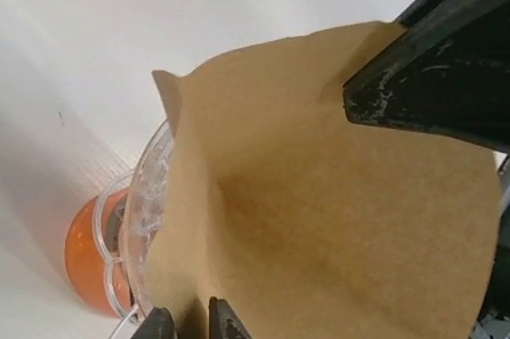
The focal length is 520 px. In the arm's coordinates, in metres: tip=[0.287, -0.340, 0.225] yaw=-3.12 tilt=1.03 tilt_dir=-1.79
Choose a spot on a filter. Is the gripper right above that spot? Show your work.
Filter: pixel (325, 217)
Going straight down, the gripper lands at: (191, 309)
Offset right in the picture ≈ 0.052 m
Offset up in the picture ≈ 0.030 m
Picture right, in the arm's axes = (cos(yaw), sin(yaw)) = (cos(-3.12), sin(-3.12)) = (-1.000, -0.022)
Picture up, in the arm's axes = (-sin(yaw), cos(yaw)) = (0.022, -1.000)
Move = offset right × picture right + offset up × picture up = 0.052 × (-1.000, -0.022) + 0.030 × (0.022, -1.000) = (-0.051, -0.031) m
Target = tip + move = (0.287, -0.340) + (-0.051, -0.031) = (0.236, -0.371) m
Length of the move = √((-0.051)² + (-0.031)²) = 0.060 m
Lined up (within 0.02 m)? 0.060 ≥ 0.02, so no
